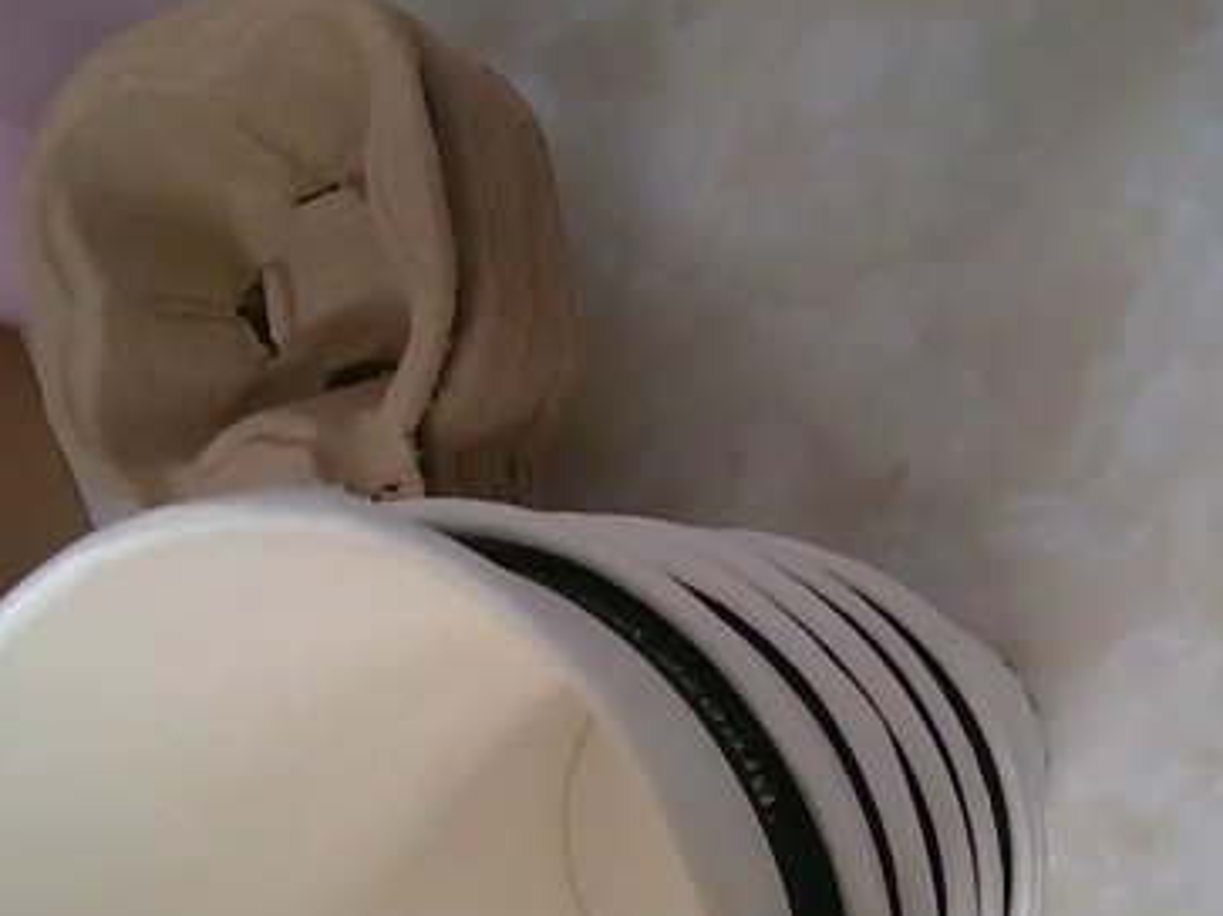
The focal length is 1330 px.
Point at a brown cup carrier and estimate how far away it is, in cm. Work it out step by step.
Position in the image: (301, 254)
Edges: (28, 240), (560, 231)
Size in the image = sqrt((560 - 28)**2 + (240 - 231)**2) = 532 px
Physical size ~ 11.6 cm
Distance from the camera = focal length * physical size / size in the image = 1330 * 11.6 / 532 = 29.0 cm
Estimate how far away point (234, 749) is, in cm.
14.0
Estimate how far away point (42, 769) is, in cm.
12.3
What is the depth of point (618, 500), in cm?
32.7
